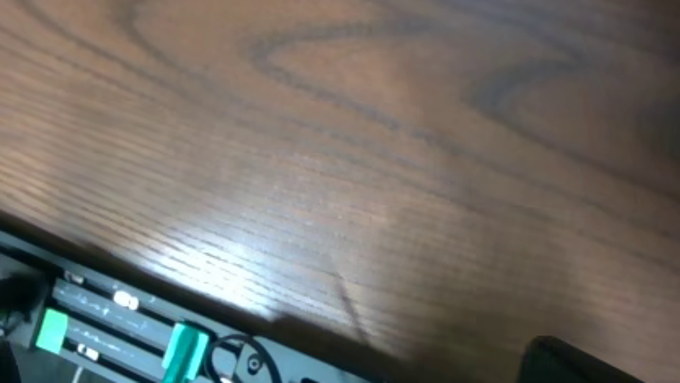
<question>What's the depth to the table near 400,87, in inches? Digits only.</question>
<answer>12.7</answer>
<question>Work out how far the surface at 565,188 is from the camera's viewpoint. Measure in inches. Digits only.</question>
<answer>12.4</answer>
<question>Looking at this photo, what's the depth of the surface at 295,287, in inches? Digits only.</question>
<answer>12.7</answer>
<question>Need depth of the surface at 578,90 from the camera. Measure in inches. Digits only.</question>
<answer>12.4</answer>
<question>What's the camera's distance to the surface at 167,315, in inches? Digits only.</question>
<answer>12.1</answer>
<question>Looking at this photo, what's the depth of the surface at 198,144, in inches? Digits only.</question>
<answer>12.9</answer>
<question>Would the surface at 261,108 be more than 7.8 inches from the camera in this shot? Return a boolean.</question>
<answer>true</answer>
